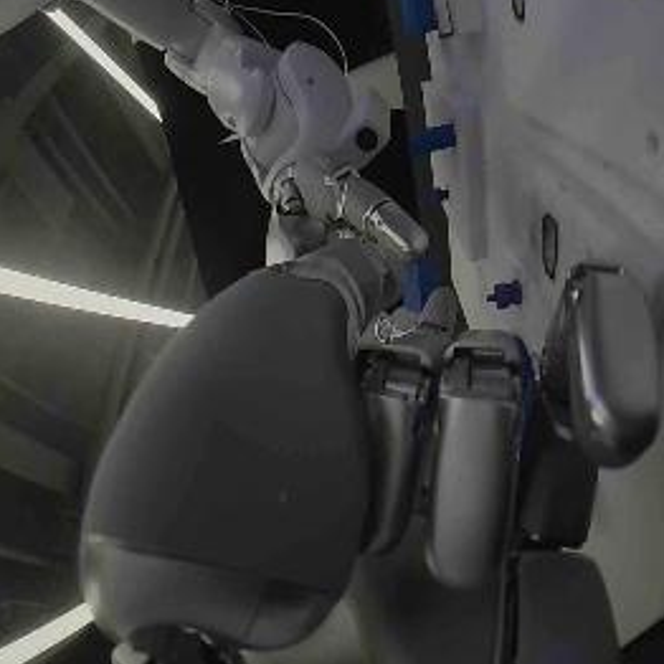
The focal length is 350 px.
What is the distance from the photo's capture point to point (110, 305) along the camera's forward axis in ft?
6.64

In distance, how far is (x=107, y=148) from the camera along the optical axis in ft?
8.61

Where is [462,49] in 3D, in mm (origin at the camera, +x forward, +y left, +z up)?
(198, -92, 156)

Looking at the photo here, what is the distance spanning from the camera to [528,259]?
5.85 inches

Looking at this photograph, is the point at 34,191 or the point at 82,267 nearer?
the point at 34,191

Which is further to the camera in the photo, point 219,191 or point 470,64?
point 219,191

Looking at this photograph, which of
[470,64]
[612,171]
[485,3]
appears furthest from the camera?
[470,64]

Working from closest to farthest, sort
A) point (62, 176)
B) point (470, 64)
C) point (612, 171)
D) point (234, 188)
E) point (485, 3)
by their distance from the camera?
point (612, 171), point (485, 3), point (470, 64), point (234, 188), point (62, 176)

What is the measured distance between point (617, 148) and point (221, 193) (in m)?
1.74

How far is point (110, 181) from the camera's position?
2706 mm

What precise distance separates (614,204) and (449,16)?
0.441 feet

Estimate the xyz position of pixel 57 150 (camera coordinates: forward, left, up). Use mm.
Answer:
(2013, 2139, 1098)

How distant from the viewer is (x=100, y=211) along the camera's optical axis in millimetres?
2593

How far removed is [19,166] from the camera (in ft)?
5.49

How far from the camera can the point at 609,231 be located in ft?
0.27

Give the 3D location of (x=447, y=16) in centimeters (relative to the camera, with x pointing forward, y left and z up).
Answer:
(15.8, -6.7, 14.3)

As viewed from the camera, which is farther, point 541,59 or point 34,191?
point 34,191

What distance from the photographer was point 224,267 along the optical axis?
1.82m

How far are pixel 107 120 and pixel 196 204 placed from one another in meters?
1.96

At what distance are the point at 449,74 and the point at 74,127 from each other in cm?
315.7

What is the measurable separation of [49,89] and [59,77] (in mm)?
150

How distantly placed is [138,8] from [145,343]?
2.75 metres

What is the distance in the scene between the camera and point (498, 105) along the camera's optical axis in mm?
166
